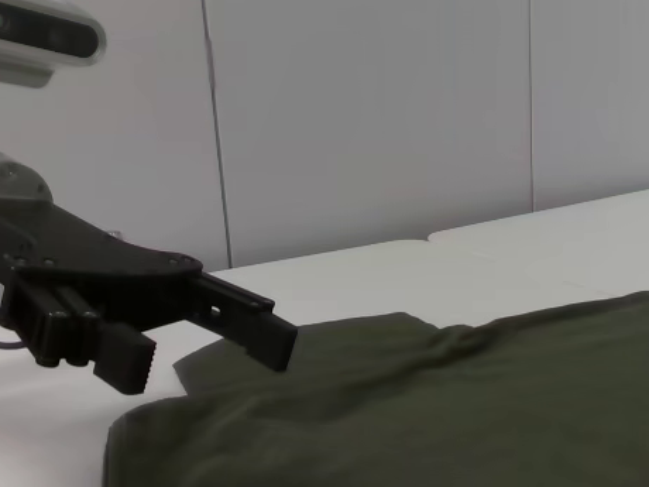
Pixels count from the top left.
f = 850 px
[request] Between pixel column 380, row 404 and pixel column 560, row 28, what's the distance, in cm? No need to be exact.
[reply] 68 centimetres
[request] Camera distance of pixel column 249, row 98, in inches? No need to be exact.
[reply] 35 inches
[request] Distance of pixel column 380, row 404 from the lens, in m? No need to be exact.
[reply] 0.50 metres
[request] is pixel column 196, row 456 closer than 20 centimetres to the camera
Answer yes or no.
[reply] no
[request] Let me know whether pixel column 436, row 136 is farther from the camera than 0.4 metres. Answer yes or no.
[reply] yes
